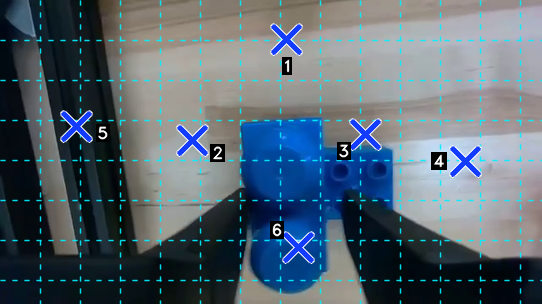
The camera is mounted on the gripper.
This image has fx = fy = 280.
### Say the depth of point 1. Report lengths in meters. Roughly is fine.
Its depth is about 0.13m.

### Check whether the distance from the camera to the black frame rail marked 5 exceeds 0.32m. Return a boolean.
False

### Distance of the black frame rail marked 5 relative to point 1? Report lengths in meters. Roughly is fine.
About 0.11m, straight-line.

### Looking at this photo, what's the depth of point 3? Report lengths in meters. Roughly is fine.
The depth is 0.14m.

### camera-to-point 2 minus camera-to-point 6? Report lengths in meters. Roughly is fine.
by 0.06m

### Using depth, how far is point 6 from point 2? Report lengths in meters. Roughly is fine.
I get 0.09m.

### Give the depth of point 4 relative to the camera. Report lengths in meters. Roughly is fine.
I'd estimate 0.14m.

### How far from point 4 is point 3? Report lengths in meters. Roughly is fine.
Estimated: 0.05m.

